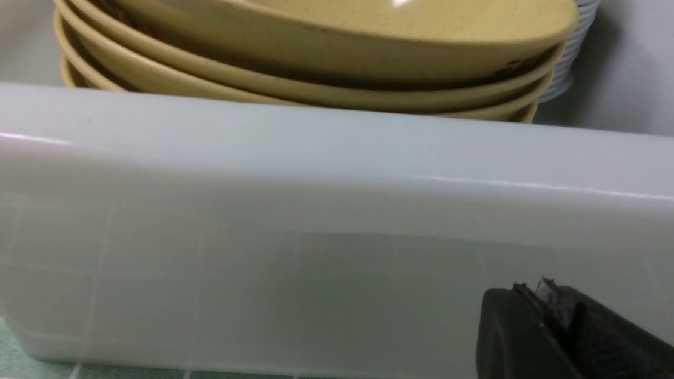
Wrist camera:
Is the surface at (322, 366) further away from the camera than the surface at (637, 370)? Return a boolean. True
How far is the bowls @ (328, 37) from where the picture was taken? 15.6 cm
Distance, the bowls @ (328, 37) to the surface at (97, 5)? 8.8 cm
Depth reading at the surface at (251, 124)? 14.0 cm
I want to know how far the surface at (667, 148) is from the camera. 15.0 cm
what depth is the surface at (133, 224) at 15.2 cm
